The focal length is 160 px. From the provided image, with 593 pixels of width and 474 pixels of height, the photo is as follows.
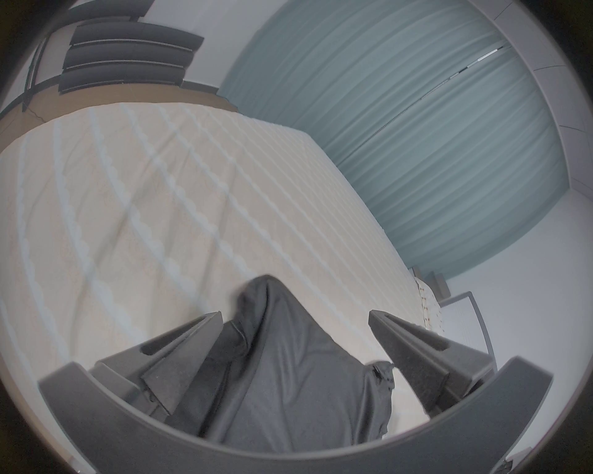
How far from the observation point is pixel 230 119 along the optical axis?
405 mm

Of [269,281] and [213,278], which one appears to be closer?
[213,278]

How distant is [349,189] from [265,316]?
0.938 metres

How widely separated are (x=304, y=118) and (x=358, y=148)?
543 mm

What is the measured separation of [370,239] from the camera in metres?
0.731

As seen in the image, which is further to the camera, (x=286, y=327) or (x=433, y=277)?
(x=433, y=277)

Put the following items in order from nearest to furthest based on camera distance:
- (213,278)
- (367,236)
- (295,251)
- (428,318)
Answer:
1. (213,278)
2. (295,251)
3. (367,236)
4. (428,318)

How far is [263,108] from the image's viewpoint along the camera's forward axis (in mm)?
1290

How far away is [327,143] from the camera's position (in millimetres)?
1242

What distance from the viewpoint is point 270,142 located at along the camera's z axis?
0.509m

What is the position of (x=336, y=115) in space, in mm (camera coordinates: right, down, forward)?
(336, -999, 1101)

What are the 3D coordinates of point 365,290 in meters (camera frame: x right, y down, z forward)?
(0.203, 0.159, 0.433)

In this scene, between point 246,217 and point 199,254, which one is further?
point 246,217

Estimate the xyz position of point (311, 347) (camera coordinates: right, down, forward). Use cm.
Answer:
(2.4, 17.2, 21.8)

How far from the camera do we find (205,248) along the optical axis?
19.1 cm

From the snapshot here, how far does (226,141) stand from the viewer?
335 mm

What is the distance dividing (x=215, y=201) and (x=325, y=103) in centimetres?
140.5

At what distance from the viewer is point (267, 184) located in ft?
1.172

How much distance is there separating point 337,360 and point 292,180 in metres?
0.455

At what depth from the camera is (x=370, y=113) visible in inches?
39.10

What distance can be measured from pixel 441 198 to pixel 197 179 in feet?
5.376

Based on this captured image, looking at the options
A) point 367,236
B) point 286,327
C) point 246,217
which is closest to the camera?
point 286,327

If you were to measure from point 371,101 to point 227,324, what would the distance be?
154.6 cm
